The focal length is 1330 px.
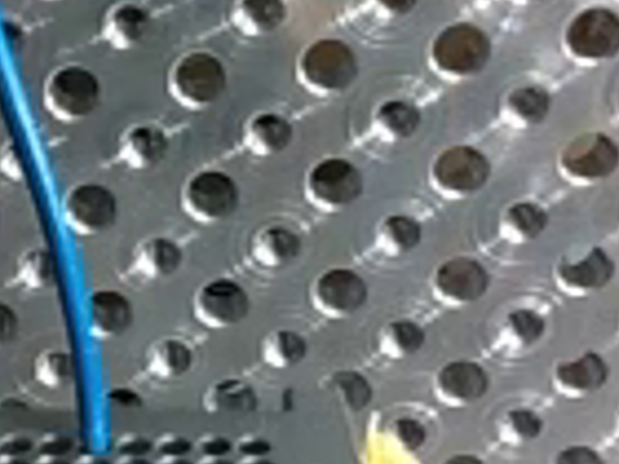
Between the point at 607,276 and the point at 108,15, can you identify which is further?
the point at 607,276

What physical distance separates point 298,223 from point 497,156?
0.033 metres

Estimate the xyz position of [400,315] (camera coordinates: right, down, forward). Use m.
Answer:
(0.015, 0.014, 0.232)

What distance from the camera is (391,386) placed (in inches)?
9.39

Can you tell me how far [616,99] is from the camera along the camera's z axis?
219mm

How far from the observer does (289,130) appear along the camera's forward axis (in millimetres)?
217

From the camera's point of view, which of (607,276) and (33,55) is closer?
(33,55)

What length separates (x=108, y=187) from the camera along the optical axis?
0.217m

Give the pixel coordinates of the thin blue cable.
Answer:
(28,121)

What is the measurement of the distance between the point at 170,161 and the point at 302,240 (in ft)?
0.087

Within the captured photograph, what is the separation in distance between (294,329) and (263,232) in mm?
20

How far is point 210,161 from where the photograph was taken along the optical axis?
0.216 meters

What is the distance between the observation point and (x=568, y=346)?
23.8 centimetres

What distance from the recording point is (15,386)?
232 millimetres

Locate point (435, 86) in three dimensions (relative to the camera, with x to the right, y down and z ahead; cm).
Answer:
(1.9, -2.3, 21.5)

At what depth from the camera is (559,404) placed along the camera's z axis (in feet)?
0.796

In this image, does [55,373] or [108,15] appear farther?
[55,373]
